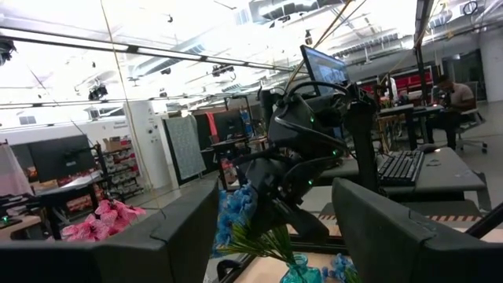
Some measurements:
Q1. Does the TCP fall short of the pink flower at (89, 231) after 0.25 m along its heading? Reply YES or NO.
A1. NO

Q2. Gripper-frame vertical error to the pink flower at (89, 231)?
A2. 0.118 m down

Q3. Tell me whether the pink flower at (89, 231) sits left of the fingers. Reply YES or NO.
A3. YES

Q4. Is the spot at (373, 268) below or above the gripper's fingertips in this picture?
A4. below

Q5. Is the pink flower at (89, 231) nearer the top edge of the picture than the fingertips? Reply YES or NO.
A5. NO

